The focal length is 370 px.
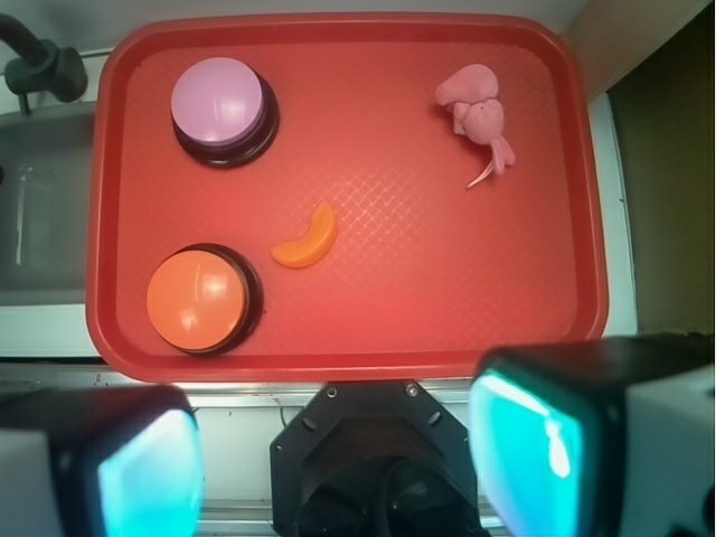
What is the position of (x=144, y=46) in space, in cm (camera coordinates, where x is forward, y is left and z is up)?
(30.1, 16.8, 19.6)

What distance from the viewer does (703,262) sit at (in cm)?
23.5

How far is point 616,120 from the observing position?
1.001 feet

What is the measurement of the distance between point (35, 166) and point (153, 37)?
0.510 feet

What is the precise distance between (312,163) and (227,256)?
0.102 metres

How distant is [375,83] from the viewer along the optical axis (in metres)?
0.308

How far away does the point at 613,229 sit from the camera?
0.301 m

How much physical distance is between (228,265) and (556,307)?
258 millimetres

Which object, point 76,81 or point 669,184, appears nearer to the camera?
point 669,184

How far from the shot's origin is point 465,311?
29.0 centimetres

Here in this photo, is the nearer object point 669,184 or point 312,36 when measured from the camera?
point 669,184

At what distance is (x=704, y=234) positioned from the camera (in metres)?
0.232

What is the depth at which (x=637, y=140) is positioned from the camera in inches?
11.21

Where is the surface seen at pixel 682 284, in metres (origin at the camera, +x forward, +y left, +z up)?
(0.253, -0.257, -0.008)

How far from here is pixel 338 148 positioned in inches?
11.88

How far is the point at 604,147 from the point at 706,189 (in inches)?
3.90

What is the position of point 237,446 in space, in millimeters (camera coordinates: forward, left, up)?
(286, 81, -136)

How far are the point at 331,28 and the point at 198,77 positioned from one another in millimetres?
119

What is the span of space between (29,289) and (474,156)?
0.394 meters

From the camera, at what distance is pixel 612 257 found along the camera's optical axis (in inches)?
11.79
